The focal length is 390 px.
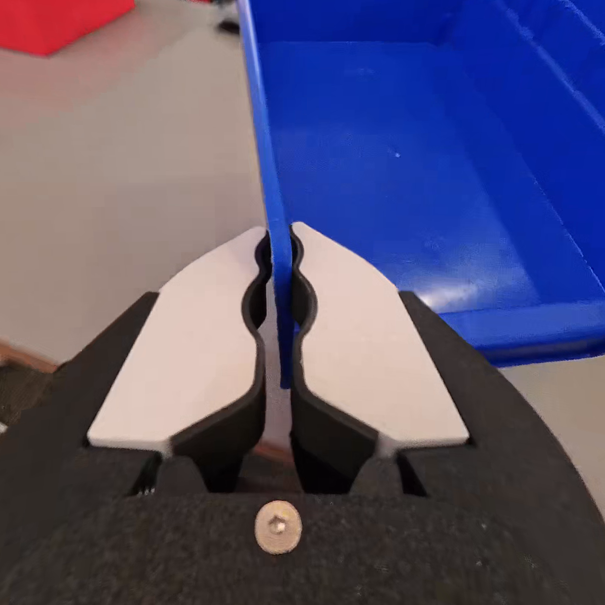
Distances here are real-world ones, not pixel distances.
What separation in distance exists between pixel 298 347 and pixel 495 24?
12.33 inches

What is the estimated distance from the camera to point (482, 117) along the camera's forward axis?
0.911 feet

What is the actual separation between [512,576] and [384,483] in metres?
0.017

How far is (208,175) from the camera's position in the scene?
381mm

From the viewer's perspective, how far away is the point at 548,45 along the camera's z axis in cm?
23.4

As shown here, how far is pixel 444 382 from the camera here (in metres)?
0.076

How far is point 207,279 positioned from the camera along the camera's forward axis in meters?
0.098

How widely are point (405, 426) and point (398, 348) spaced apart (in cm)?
1.8

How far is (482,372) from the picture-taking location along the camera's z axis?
78mm

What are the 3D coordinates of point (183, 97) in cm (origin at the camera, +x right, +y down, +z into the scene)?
(-15.3, -26.5, 46.4)

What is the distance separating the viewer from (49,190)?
0.343m

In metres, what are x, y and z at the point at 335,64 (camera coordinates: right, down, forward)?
(0.026, -0.187, 0.285)

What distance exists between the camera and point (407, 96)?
27.9 centimetres

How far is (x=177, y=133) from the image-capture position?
41.7 centimetres

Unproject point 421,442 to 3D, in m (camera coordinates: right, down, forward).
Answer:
(0.019, 0.022, 0.067)

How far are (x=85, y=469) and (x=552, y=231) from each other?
26.6cm
